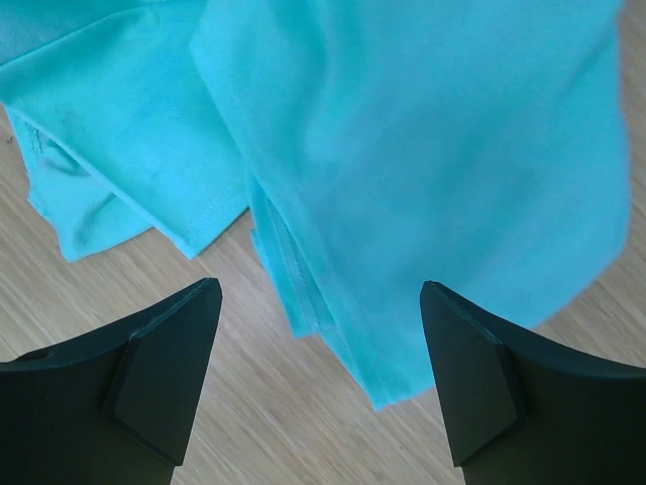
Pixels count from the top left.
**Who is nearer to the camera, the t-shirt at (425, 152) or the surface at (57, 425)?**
Pretty sure it's the surface at (57, 425).

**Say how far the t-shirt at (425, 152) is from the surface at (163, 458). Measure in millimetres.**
approx 159 mm

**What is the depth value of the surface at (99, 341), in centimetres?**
Maybe 8.5 cm.

